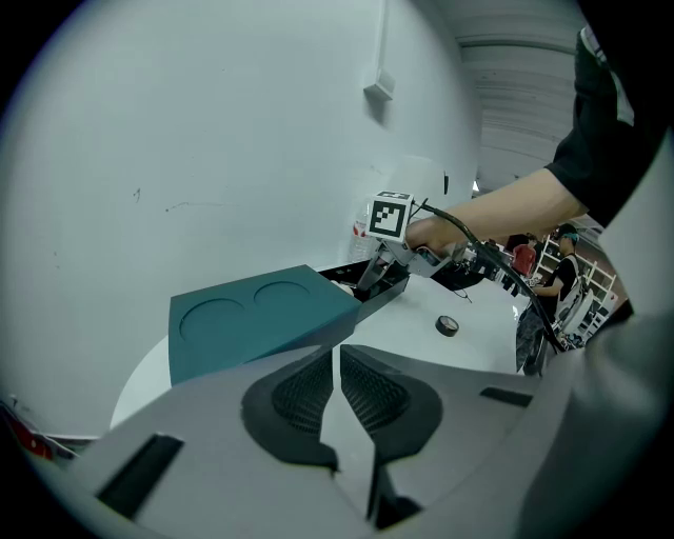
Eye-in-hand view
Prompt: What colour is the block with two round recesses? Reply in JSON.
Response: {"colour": "teal"}

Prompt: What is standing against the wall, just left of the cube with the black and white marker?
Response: It is a clear plastic bottle.

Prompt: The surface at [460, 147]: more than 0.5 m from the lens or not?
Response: Yes.

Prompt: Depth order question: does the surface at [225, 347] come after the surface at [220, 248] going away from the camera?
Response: No.

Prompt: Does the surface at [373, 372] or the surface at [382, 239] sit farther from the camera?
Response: The surface at [382, 239].

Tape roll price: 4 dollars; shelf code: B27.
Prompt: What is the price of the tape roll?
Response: The tape roll costs 4 dollars.

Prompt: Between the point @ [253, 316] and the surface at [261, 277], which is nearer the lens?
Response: The point @ [253, 316].

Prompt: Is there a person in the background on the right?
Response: Yes, a person is standing in the background on the right.

